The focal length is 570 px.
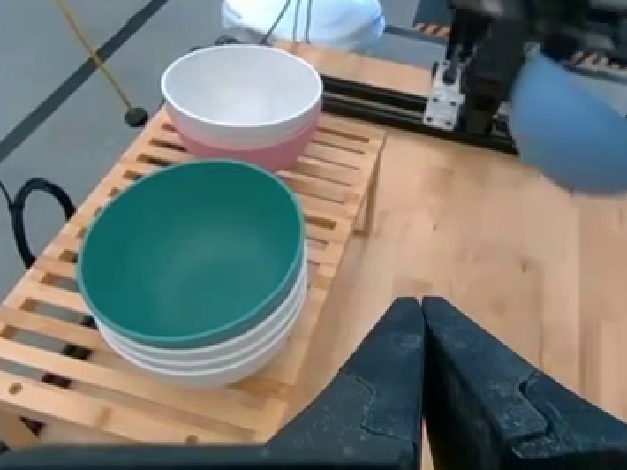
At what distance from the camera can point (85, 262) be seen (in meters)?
0.389

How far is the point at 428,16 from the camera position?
2.602 m

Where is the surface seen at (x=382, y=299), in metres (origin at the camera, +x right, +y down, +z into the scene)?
(0.086, 0.079, 0.703)

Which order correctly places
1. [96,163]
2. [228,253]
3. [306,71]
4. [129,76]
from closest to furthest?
[228,253] → [306,71] → [96,163] → [129,76]

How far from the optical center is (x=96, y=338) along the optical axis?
476 millimetres

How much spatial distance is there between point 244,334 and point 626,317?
21.51 inches

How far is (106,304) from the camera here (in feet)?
1.272

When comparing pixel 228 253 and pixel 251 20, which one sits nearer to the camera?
pixel 228 253

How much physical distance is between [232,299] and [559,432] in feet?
1.258

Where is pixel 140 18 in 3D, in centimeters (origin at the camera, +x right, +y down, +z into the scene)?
(-75.4, -95.4, 258.0)

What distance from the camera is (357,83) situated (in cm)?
96.0

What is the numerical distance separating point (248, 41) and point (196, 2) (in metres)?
1.298

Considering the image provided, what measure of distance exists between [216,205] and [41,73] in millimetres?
2175

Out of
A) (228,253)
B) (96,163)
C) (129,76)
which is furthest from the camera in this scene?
(129,76)

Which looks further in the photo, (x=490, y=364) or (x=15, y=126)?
(x=15, y=126)

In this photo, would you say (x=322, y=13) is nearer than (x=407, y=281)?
No

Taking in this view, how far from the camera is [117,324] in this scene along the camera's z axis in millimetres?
351

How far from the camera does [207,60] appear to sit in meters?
0.593

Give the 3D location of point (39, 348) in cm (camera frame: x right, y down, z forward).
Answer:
(-21.2, 8.9, 47.3)

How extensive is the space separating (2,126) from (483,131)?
1.830 meters

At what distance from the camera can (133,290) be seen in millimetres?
420

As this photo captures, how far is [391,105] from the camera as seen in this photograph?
0.933m

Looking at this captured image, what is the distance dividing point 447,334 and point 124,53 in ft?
8.430
